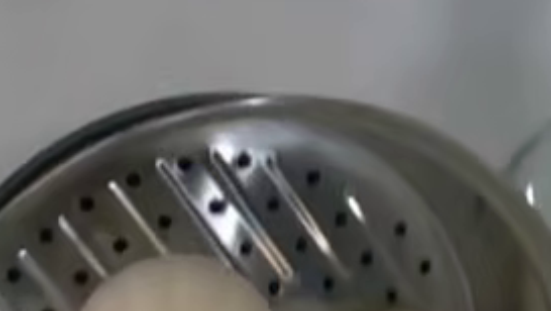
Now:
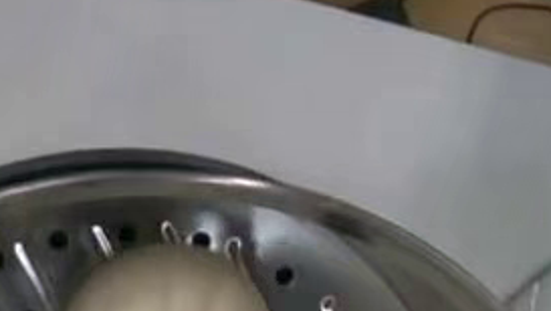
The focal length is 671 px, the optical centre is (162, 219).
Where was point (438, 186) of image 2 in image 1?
[427, 91]
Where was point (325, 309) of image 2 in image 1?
[349, 198]
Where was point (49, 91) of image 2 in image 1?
[81, 67]
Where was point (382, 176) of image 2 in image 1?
[377, 90]
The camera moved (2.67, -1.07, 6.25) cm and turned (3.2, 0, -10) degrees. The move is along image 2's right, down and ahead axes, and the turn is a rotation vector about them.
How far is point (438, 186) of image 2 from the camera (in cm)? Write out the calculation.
Match in image 1: (427, 91)
Lens distortion: small
With the camera's turn undone = (427, 91) rotated by (-3.2, 0, 10) degrees = (440, 177)
Shift in y = 177 - 186 = -9 px, too small to triangulate
Depth by eye: about 42.5 cm
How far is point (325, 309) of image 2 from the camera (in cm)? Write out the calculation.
Match in image 1: (349, 198)
Lens distortion: small
With the camera's turn undone = (349, 198) rotated by (-3.2, 0, 10) degrees = (347, 268)
Shift in y = 268 - 309 = -41 px
Pixels from centre = 268 - 219 = 49 px
Depth = (focal length * move down - pixels from centre * move ahead) / shift = (671 * (-1.07) - 49 * 6.25) / (-41) = (-717.97 - 306.25) / (-41) = -1024.22 / (-41) = 25.0 cm
